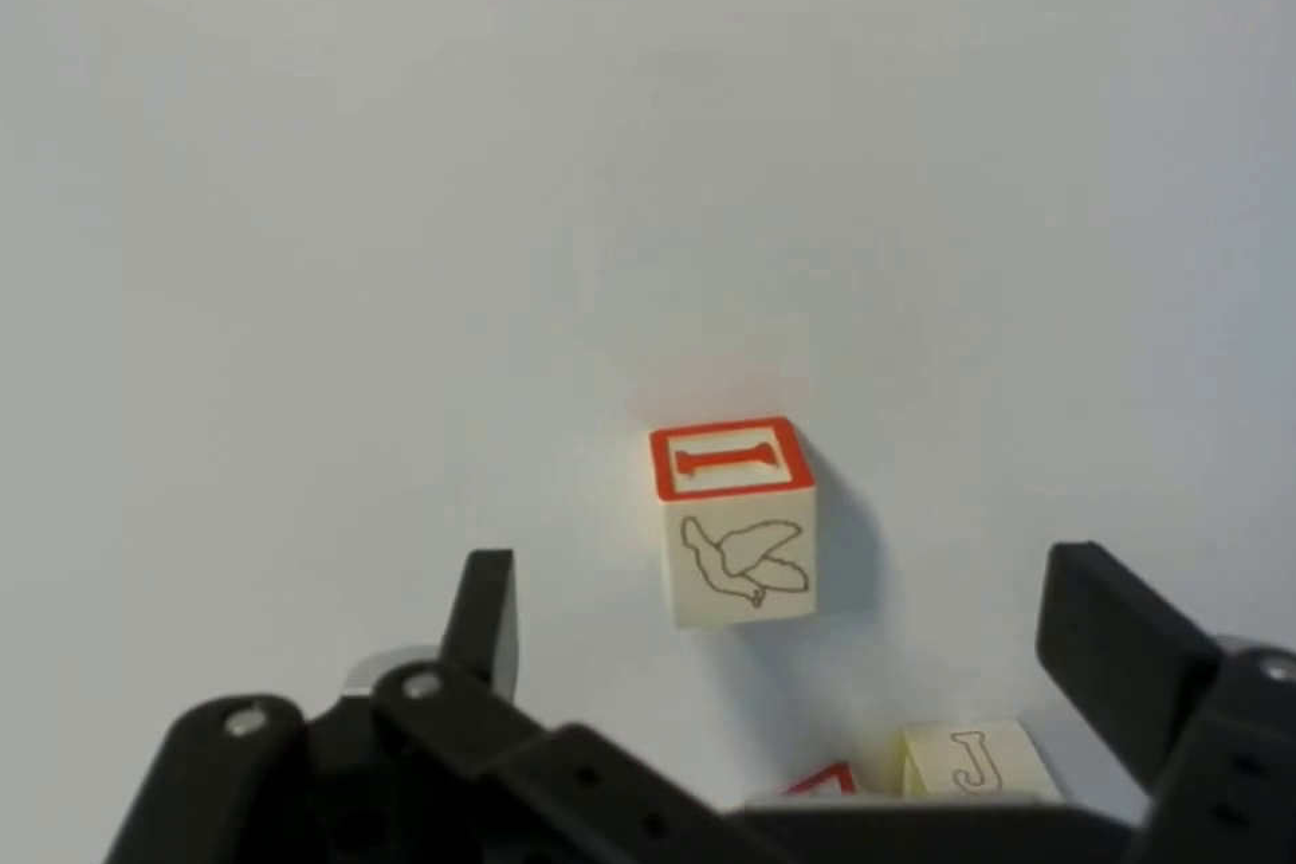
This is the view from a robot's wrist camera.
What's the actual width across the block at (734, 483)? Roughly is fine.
roughly 0.03 metres
